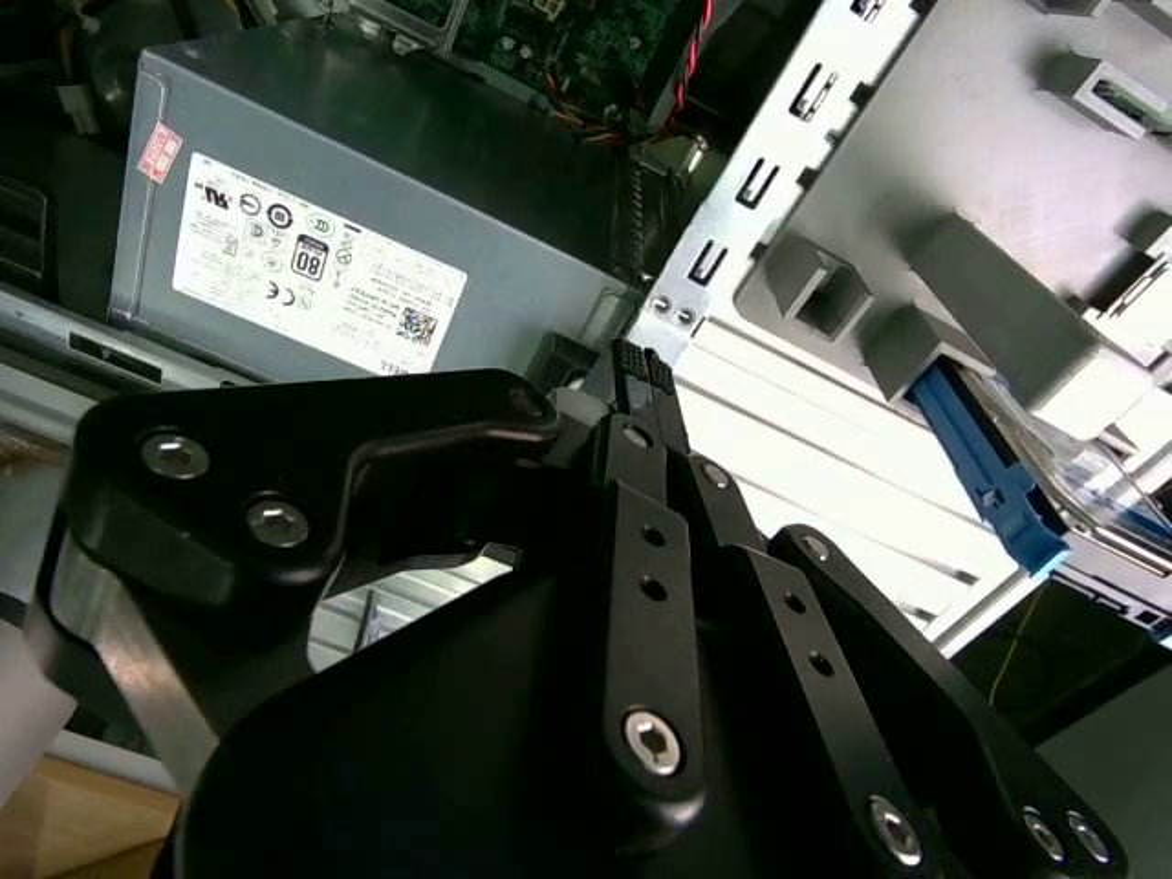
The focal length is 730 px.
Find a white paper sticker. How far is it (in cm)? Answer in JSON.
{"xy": [262, 255], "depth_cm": 20.1}
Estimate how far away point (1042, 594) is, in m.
1.540
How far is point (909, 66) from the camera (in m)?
0.301
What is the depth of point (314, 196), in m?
0.192
